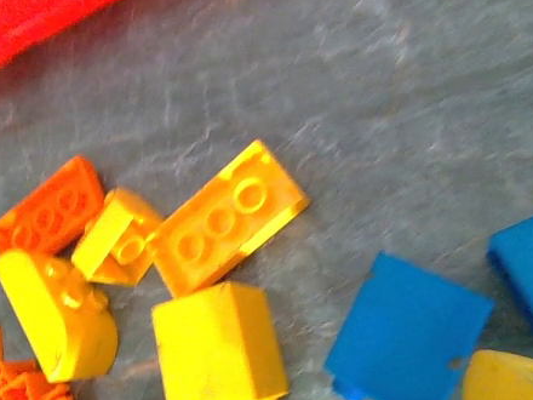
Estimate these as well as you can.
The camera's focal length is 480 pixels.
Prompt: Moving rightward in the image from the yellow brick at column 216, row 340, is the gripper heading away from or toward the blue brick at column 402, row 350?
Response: toward

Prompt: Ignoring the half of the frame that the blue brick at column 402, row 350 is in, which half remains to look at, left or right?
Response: left

